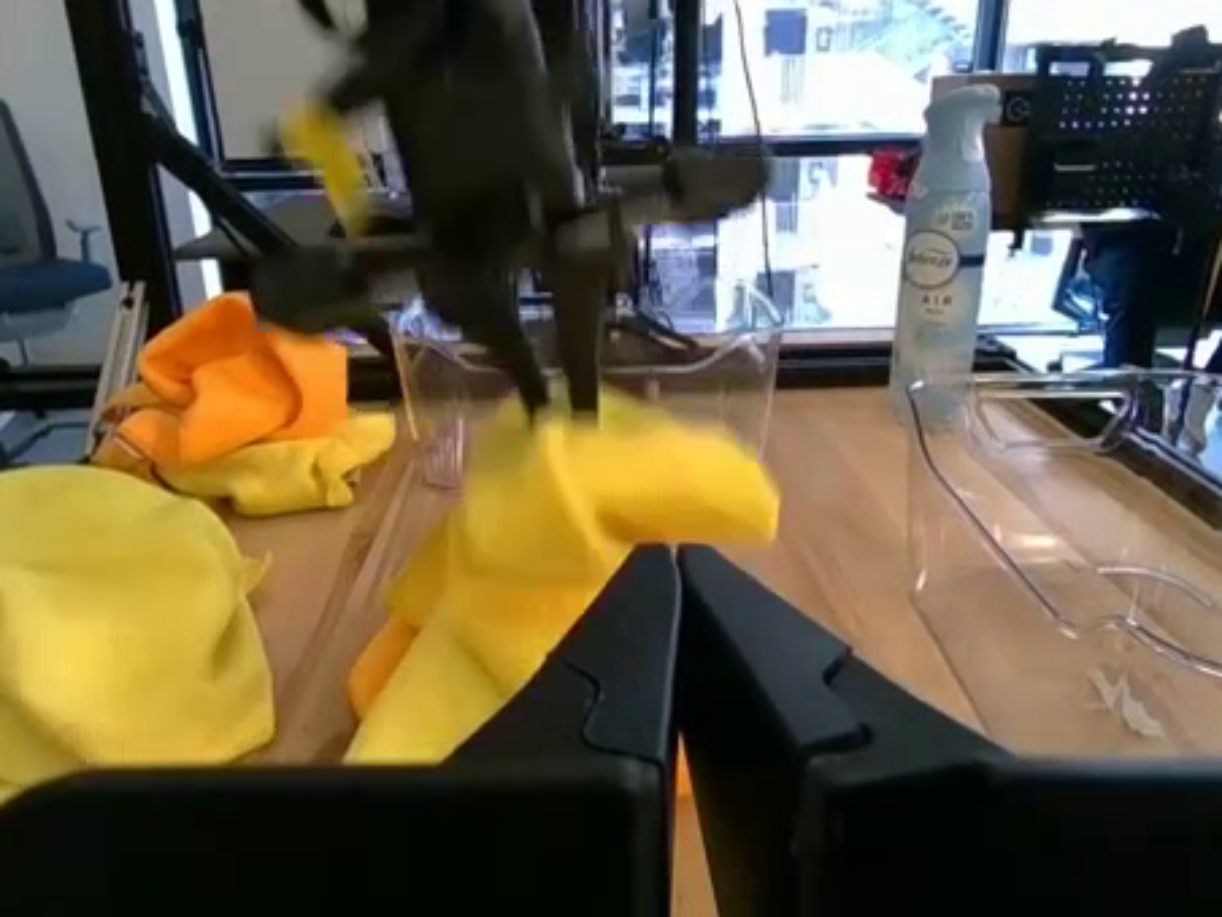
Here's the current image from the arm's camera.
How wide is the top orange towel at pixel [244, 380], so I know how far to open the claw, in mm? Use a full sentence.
In reality, the top orange towel at pixel [244, 380] is 130 mm wide.
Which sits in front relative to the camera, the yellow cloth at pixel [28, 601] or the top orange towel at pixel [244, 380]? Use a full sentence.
Comparing the yellow cloth at pixel [28, 601] and the top orange towel at pixel [244, 380], the smaller distance from the camera belongs to the yellow cloth.
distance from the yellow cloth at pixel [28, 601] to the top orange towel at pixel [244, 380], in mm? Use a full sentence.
The estimated distance from the top orange towel at pixel [244, 380] to the yellow cloth at pixel [28, 601] is 272 mm.
